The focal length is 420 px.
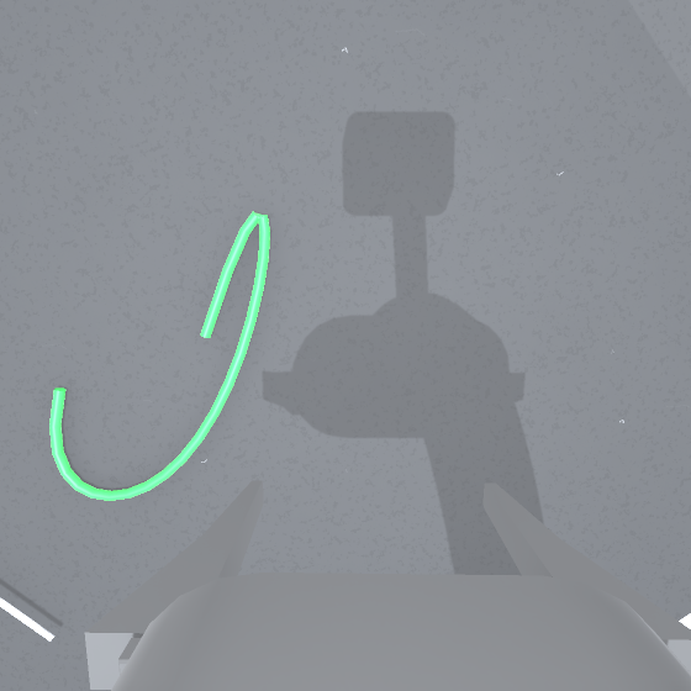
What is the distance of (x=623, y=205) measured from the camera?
215 millimetres

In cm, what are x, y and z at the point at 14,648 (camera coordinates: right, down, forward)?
(-19.8, 18.1, 25.0)

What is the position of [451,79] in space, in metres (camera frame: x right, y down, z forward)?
(0.052, -0.131, 0.205)

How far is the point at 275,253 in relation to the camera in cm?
21.7

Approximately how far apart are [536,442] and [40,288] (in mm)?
279

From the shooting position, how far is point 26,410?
0.229m

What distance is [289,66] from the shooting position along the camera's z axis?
8.04 inches

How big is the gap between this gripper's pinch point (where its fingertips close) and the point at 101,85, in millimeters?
229

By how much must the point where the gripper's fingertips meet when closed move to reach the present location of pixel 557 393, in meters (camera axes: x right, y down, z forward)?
(0.105, -0.030, 0.071)

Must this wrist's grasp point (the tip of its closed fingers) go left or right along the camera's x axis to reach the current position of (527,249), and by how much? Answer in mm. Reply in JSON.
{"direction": "right", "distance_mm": 84}

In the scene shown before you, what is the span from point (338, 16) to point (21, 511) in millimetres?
312

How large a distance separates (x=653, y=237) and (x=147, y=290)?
0.265m

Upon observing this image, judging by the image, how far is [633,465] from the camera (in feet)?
0.773

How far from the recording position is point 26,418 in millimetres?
229

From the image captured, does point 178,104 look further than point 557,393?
No

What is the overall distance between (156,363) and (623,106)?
0.273 m

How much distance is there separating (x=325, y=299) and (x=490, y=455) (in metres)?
0.127

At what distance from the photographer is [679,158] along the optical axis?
0.694ft

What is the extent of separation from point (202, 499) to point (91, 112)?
0.685 ft

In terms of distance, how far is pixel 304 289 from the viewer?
220 mm

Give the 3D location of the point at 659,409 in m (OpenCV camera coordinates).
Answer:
(0.173, 0.035, 0.231)

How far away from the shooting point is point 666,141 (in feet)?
0.690
